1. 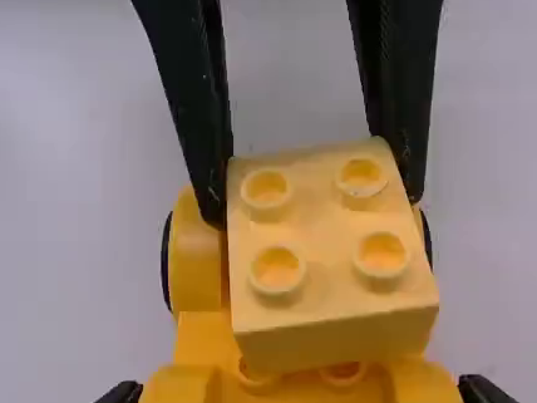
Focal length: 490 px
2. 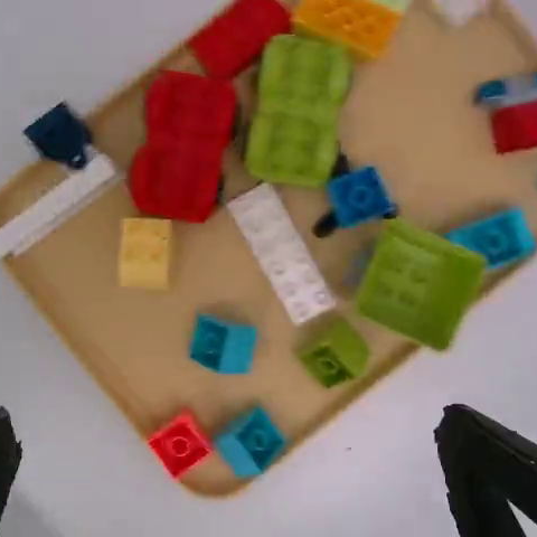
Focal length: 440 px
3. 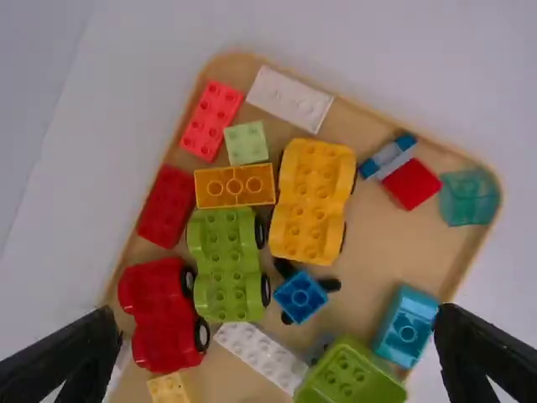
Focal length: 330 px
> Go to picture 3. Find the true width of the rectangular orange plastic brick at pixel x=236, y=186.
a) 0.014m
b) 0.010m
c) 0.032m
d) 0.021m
c
